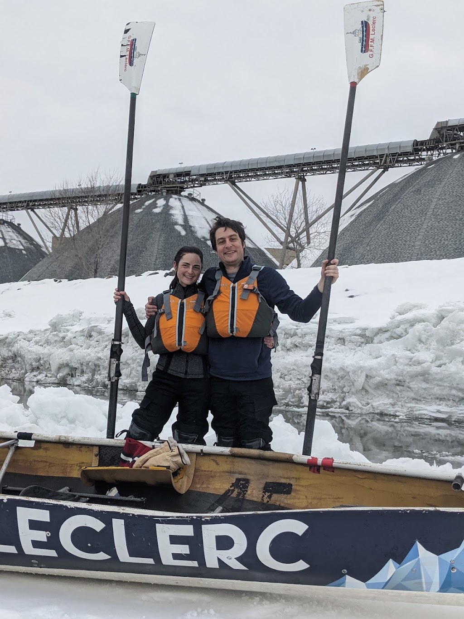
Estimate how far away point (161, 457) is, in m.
3.289
